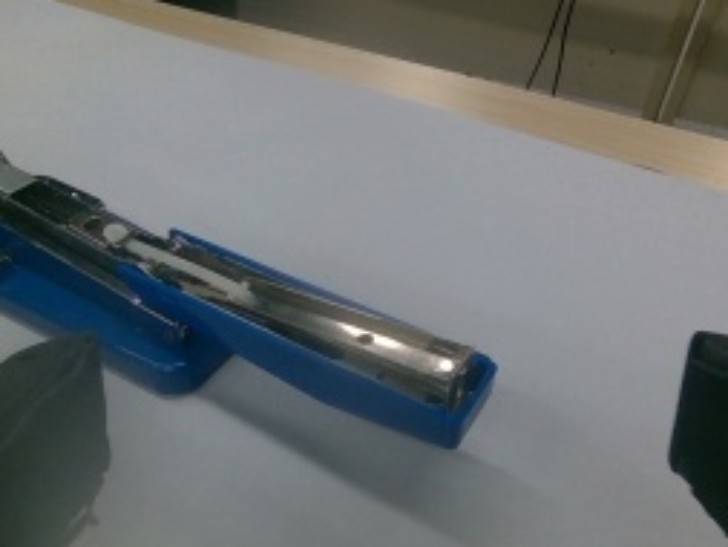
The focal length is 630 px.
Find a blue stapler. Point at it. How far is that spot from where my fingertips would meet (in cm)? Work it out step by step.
Where the fingertips would meet: pixel (379, 352), depth: about 11.2 cm
Blue stapler: pixel (185, 306), depth: about 18.1 cm
Ahead = object depth - fingertip depth = 18.1 - 11.2 = 6.9 cm
Right of the fingertips: about -5.1 cm
Down from the fingertips: about -0.9 cm
Total distance = sqrt(ahead^2 + right^2 + down^2) = sqrt(6.9^2 + (-5.1)^2 + (-0.9)^2) = 8.6 cm
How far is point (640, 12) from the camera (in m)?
1.199
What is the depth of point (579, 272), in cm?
23.7
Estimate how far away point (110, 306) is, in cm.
20.3
